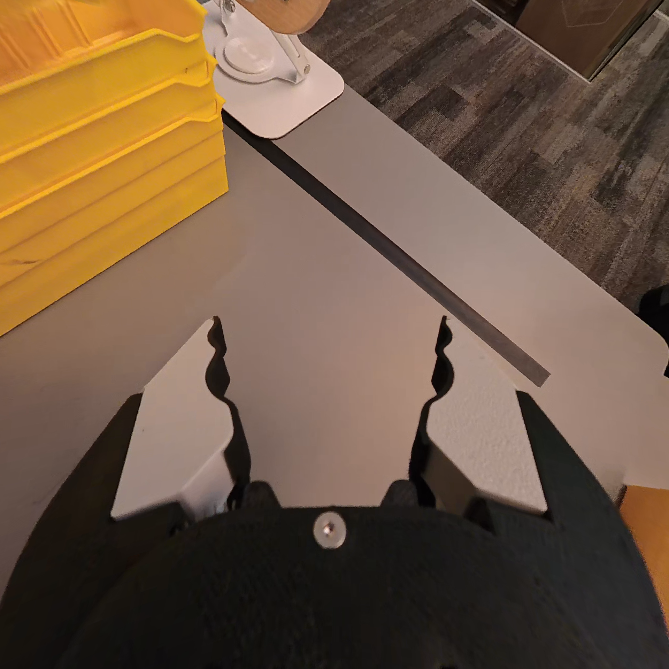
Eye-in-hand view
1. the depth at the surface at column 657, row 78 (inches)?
Around 73.8 inches.
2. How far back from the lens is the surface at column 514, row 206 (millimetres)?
Close to 1358 millimetres.
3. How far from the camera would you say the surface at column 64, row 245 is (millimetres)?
Depth: 221 millimetres.
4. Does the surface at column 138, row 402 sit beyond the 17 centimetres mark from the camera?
No.
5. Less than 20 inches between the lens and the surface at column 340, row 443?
Yes.
